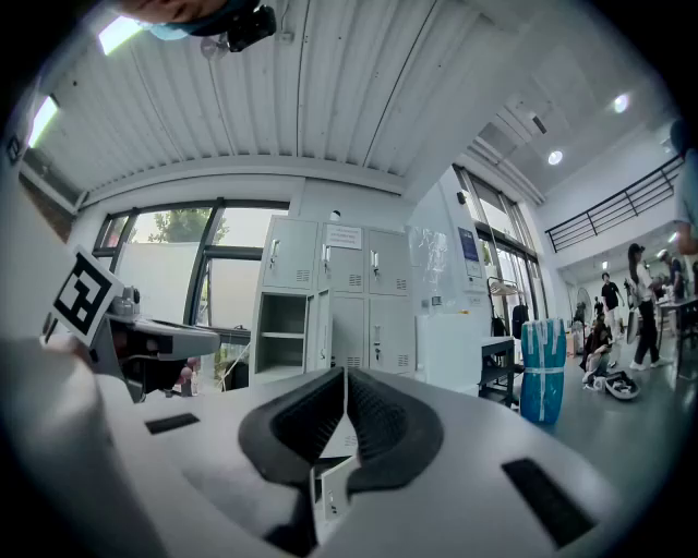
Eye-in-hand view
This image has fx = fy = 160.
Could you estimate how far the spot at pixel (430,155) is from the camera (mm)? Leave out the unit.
1223
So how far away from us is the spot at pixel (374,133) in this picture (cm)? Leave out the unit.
122.7
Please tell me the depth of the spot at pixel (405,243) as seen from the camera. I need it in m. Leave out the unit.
1.059
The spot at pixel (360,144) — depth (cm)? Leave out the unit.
135.8
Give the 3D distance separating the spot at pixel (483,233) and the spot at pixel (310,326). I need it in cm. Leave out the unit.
334.6
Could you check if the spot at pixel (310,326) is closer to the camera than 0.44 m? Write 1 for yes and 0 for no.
0
